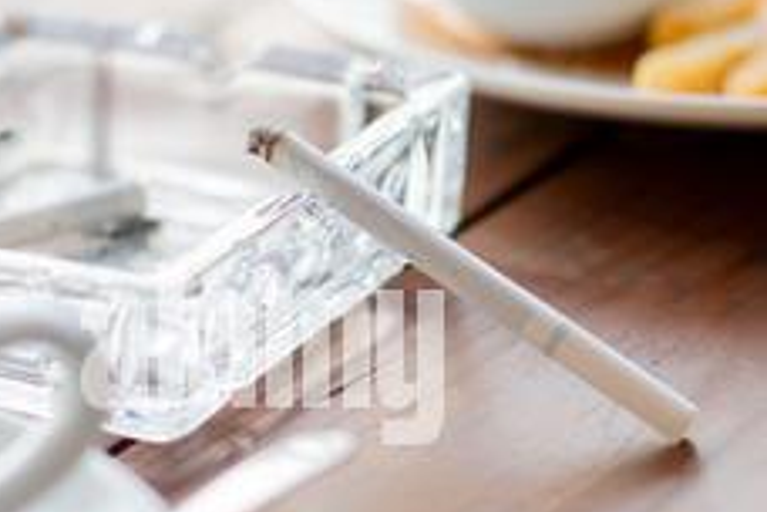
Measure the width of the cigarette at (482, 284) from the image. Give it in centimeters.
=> 0.7 centimeters.
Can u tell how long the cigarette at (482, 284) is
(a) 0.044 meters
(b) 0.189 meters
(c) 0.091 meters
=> (c)
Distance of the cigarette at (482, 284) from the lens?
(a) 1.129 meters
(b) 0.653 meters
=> (b)
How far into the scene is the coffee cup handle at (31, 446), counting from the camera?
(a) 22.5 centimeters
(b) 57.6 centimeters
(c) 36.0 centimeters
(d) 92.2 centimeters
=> (b)
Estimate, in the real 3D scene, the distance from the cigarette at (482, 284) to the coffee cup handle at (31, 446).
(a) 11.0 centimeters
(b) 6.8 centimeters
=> (a)
